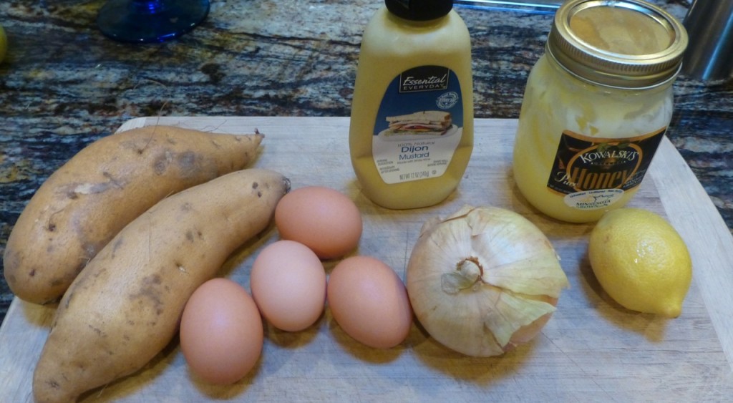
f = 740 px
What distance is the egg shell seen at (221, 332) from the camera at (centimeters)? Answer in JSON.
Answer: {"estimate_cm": 39.9}
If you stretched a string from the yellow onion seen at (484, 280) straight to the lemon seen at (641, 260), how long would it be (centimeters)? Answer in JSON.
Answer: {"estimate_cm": 10.1}
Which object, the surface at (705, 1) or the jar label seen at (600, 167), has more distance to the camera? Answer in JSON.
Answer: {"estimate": "surface at (705, 1)"}
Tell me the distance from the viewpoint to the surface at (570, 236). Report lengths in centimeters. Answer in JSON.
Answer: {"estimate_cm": 50.4}
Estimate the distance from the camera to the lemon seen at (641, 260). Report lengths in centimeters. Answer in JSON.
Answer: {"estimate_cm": 43.3}
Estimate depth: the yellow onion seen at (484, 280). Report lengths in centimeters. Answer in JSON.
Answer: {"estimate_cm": 40.6}
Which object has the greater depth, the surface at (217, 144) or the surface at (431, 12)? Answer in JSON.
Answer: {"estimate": "surface at (217, 144)"}
